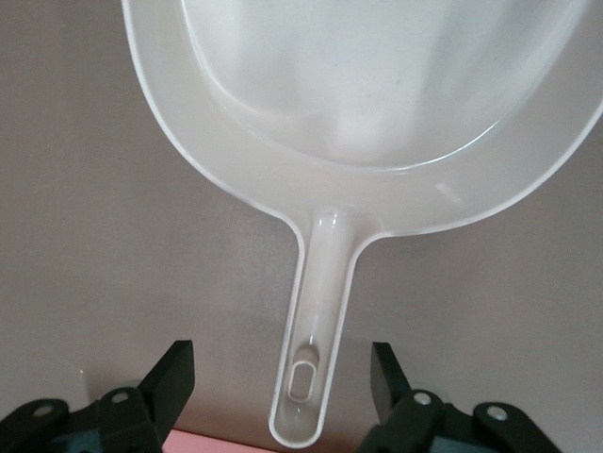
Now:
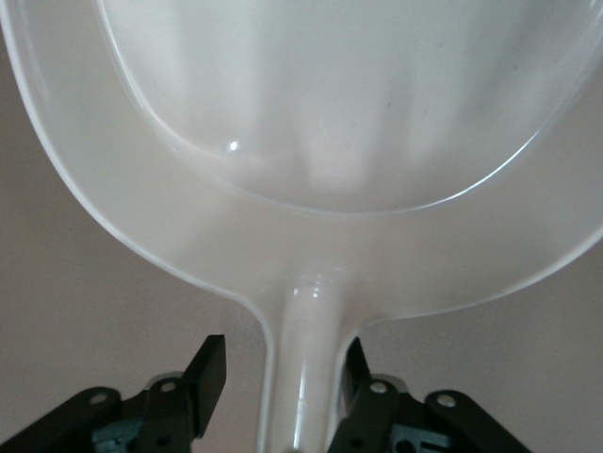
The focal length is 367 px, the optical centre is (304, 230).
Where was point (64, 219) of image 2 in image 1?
[117, 151]
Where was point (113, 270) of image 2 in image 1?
[151, 199]
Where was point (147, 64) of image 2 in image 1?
[212, 34]
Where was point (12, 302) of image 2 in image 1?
[59, 217]
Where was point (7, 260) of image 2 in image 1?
[61, 180]
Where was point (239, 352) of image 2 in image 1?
[245, 280]
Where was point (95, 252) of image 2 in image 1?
[138, 182]
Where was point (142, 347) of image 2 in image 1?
[164, 268]
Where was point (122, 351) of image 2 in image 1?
[146, 269]
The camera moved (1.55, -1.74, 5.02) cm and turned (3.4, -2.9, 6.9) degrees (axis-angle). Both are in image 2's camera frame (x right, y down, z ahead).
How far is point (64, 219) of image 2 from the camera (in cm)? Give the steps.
In image 1: (117, 151)
Lens distortion: small
Corrected for the turn = (117, 151) rotated by (-3.4, 2.9, -6.9) degrees = (135, 196)
Disparity in x = 135 - 64 = 71 px
Pixels from centre = 135 - 304 = -169 px
Depth = (focal length · move right - pixels from centre · move ahead) / disparity = (367 · 1.55 - (-169) · 5.02) / 71 = (568.85 - (-848.38)) / 71 = 1417.23 / 71 = 20.0 cm
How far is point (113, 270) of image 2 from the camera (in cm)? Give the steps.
In image 1: (151, 199)
Lens distortion: small
Corrected for the turn = (151, 199) rotated by (-3.4, 2.9, -6.9) degrees = (171, 238)
Disparity in x = 171 - 113 = 58 px
Pixels from centre = 171 - 304 = -133 px
Depth = (focal length · move right - pixels from centre · move ahead) / disparity = (367 · 1.55 - (-133) · 5.02) / 58 = (568.85 - (-667.66)) / 58 = 1236.51 / 58 = 21.3 cm
